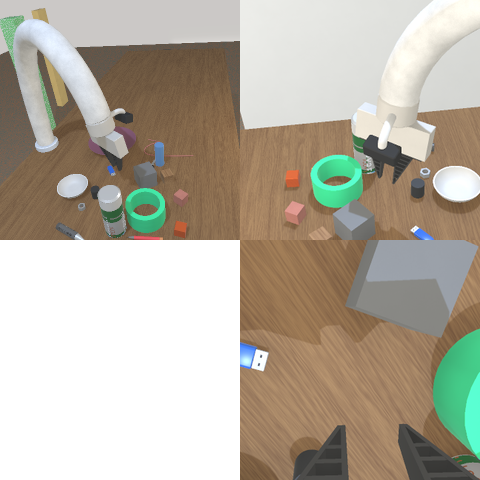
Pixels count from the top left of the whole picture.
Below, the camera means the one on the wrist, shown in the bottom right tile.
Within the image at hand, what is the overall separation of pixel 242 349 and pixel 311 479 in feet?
0.41

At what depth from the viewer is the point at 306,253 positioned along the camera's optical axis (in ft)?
0.62

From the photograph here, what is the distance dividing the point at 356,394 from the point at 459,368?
77 mm

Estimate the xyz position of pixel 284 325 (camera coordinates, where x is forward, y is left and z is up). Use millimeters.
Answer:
(195, 54, 25)

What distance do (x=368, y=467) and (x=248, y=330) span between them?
0.14 metres

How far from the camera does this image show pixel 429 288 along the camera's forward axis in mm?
153

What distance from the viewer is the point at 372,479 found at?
232 mm

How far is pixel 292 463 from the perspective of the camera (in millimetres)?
217

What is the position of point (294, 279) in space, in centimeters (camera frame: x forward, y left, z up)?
(19.0, 4.6, 5.7)

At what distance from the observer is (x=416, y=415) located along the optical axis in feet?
0.74

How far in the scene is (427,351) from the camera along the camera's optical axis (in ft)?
0.71

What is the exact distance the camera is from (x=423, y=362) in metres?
0.22

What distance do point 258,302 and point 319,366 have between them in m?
0.06

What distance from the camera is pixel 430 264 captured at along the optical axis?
15.1cm
